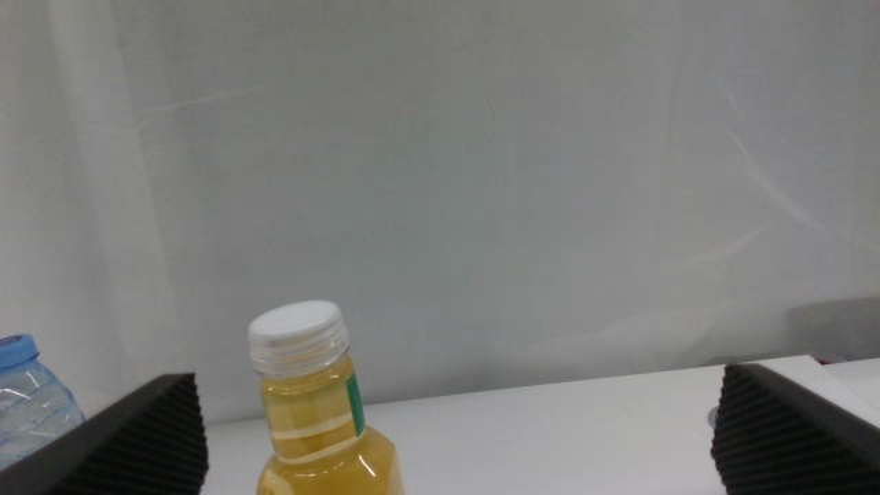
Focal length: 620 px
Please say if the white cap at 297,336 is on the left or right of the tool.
Left, that's it.
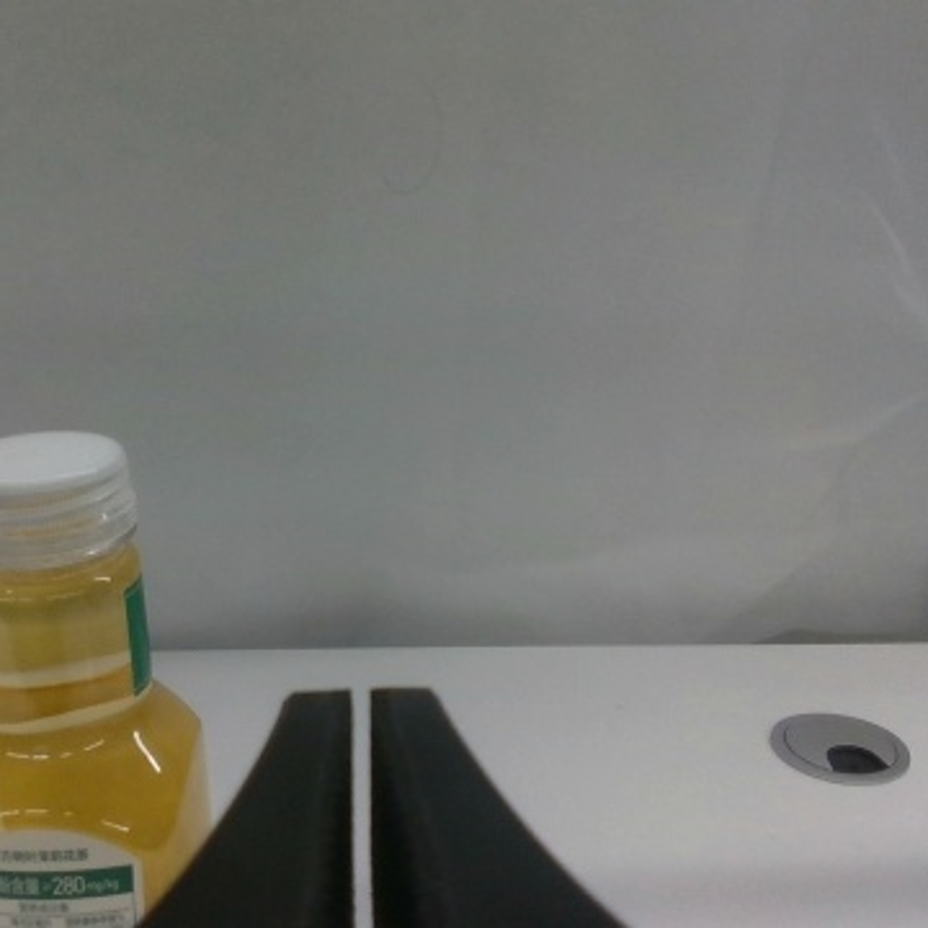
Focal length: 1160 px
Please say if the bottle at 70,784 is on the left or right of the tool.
Left, that's it.
